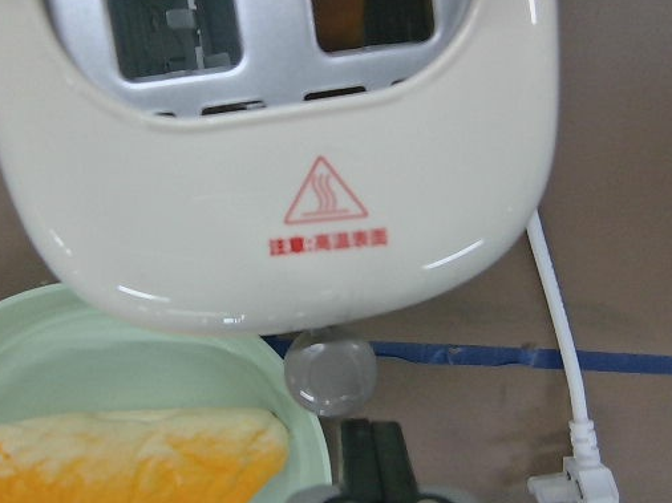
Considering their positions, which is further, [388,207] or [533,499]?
[533,499]

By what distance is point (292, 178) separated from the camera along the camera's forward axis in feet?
0.42

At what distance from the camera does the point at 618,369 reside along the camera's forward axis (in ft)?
1.04

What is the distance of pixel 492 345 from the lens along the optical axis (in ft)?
1.01

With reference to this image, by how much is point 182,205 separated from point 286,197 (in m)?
0.02

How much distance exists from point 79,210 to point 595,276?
0.845 feet

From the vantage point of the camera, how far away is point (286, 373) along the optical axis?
160mm

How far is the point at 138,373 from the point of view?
11.24 inches

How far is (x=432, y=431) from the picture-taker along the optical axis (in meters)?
0.31

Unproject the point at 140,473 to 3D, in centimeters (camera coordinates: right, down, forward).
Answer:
(-7.9, 9.0, 25.1)

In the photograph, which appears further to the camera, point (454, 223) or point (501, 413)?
point (501, 413)

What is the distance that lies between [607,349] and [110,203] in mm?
268

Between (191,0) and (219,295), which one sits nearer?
(219,295)

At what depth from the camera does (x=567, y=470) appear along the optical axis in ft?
1.02

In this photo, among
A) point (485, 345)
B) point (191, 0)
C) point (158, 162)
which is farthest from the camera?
point (485, 345)

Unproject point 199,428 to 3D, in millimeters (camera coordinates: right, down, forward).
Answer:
(-58, 76, 266)

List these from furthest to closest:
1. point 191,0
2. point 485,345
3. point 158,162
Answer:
point 485,345, point 191,0, point 158,162

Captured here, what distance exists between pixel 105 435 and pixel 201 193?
0.17m

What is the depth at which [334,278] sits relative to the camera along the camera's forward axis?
0.13 m

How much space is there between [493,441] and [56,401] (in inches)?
8.31

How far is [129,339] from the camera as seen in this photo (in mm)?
282

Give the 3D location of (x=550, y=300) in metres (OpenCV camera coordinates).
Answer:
(0.105, 0.024, 0.305)

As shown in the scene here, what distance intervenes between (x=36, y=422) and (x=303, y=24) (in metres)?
0.22
